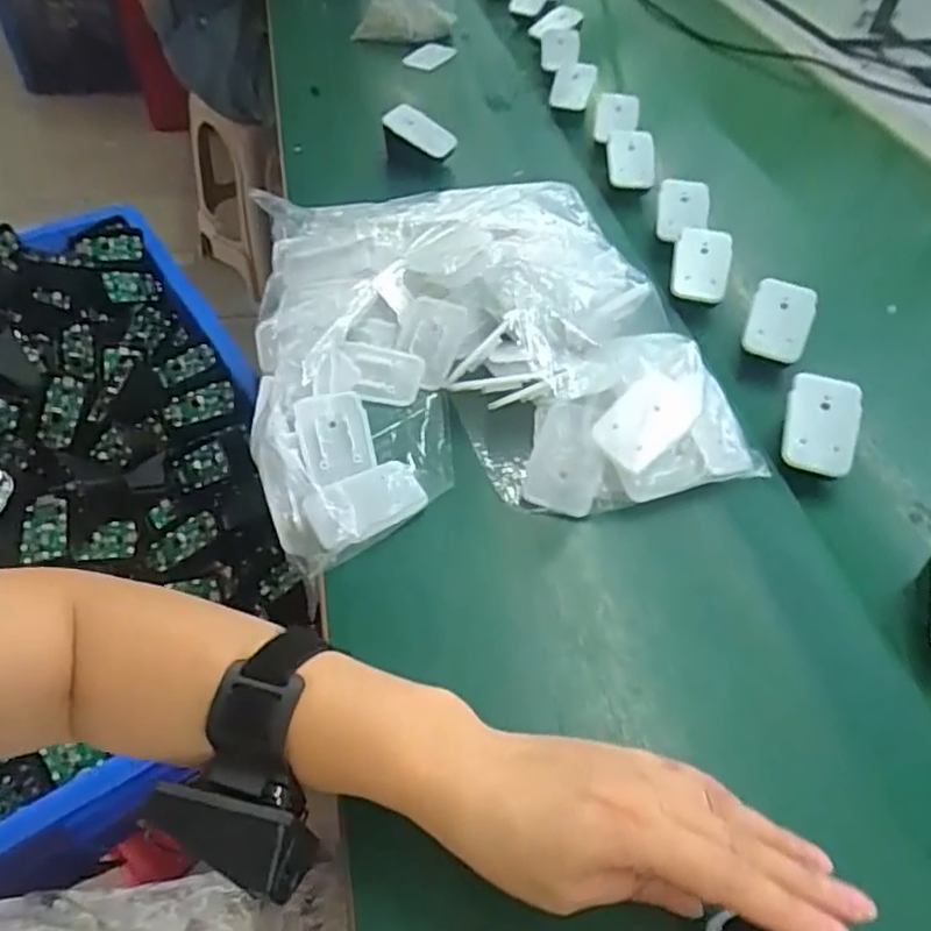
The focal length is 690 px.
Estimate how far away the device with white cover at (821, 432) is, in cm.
44.9
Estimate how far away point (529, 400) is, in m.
0.45
